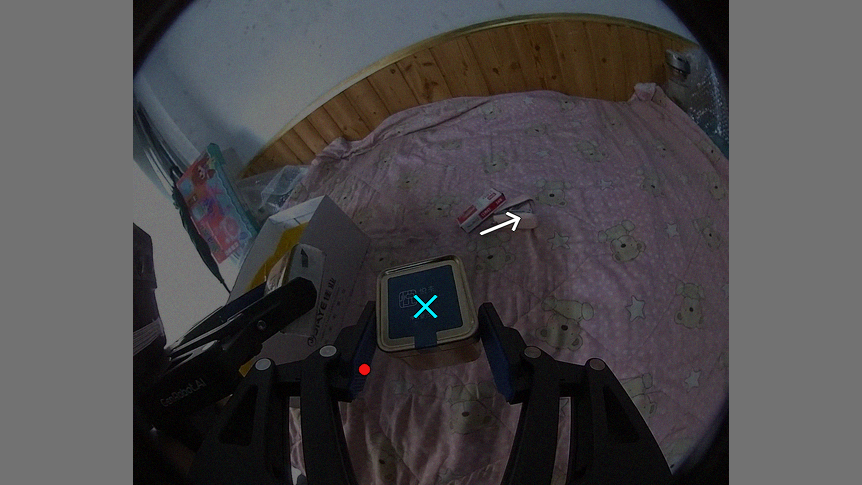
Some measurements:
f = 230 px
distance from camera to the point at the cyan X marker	10.5cm.
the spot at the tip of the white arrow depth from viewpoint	27.4cm.
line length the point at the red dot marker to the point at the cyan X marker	4.1cm.
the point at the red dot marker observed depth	8.3cm.
